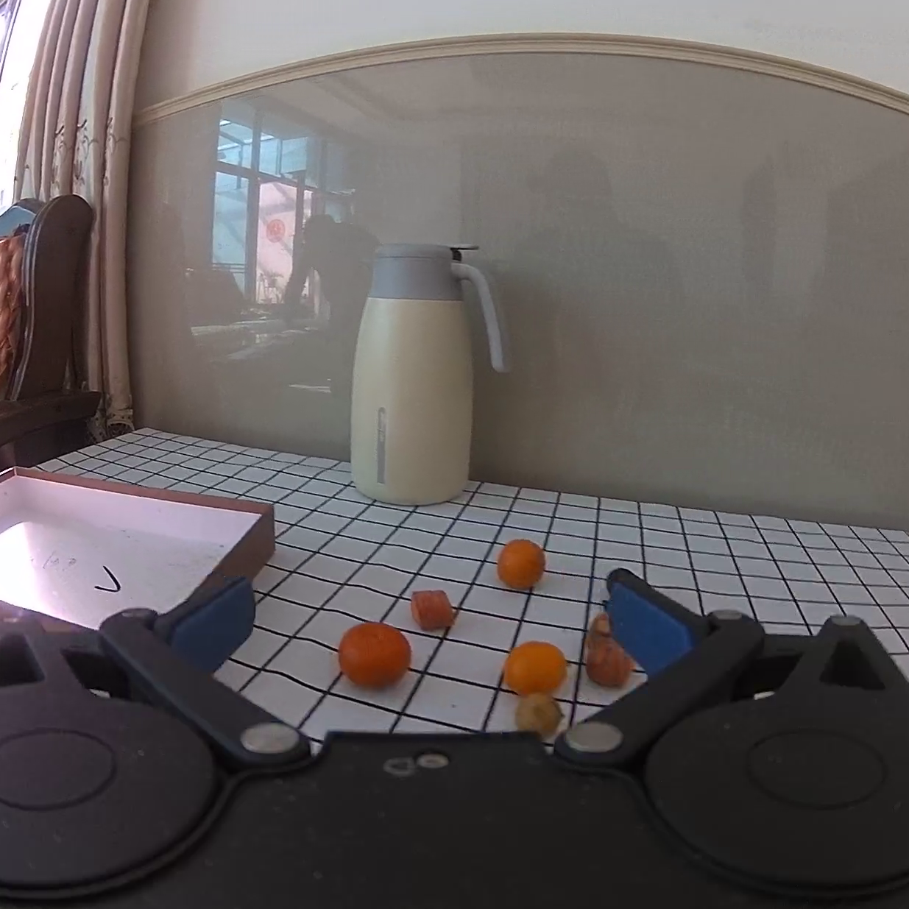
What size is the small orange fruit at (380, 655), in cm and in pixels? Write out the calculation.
True span ≈ 4.2 cm
Opposite edges: (338, 655), (411, 655)
Apparent span = 411 - 338 = 73 px
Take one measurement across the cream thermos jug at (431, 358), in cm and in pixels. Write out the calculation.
True span ≈ 27.0 cm
Opposite edges: (411, 504), (447, 246)
Apparent span = √((447 - 411)² + (504 - 246)²) = 260 px
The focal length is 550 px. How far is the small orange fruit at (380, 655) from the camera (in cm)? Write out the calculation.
Depth = focal length · true span / apparent span = 550 · 4.2 / 73 = 31.6 cm
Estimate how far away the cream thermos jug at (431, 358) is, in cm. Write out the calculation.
Depth = focal length · true span / apparent span = 550 · 27.0 / 260 = 57.1 cm
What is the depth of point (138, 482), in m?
0.60
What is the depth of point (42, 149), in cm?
71.7
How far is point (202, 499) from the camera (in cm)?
45.9
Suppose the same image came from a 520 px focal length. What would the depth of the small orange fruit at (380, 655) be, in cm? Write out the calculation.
Depth = focal length · true span / apparent span = 520 · 4.2 / 73 = 29.9 cm
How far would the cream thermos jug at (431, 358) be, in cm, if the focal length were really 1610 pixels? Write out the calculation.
Depth = focal length · true span / apparent span = 1610 · 27.0 / 260 = 167.2 cm
